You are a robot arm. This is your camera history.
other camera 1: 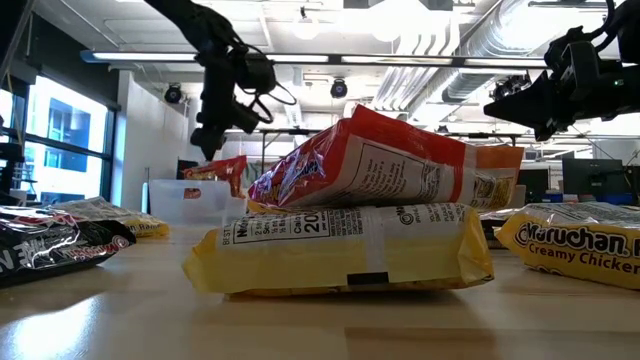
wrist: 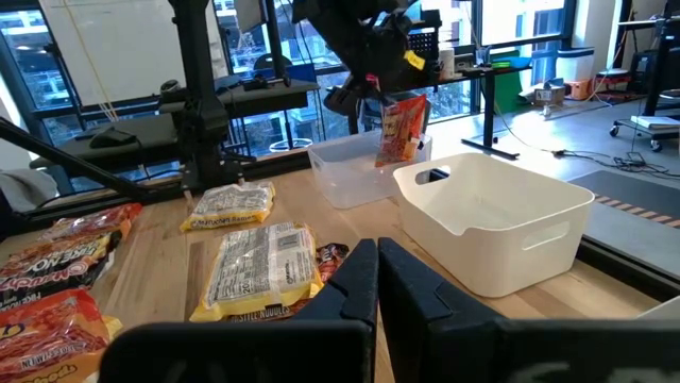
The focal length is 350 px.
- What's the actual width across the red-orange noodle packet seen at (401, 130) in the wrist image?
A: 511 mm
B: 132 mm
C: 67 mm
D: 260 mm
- C
